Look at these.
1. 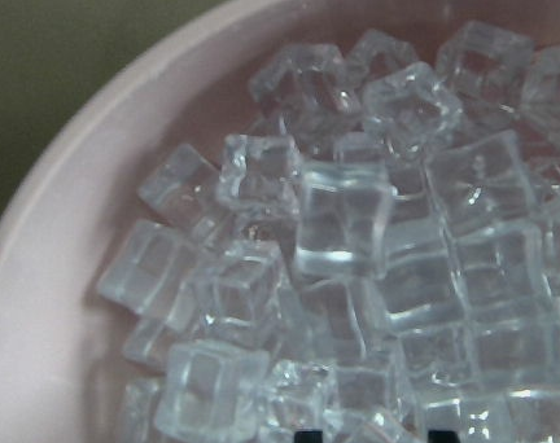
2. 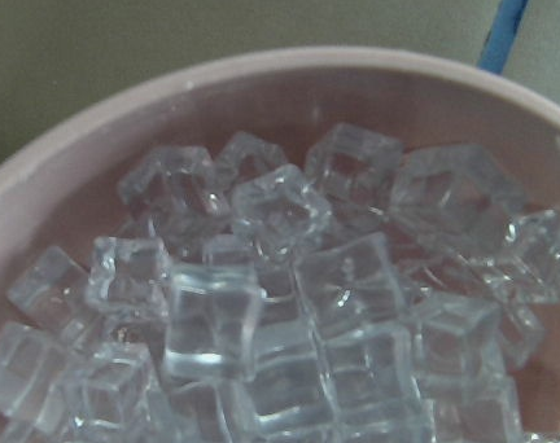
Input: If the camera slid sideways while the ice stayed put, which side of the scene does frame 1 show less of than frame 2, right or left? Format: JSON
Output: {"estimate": "right"}
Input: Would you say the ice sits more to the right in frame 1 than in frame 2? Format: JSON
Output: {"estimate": "yes"}
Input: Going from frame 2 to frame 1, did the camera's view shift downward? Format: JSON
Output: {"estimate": "yes"}
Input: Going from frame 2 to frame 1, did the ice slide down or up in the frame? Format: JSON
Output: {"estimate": "up"}
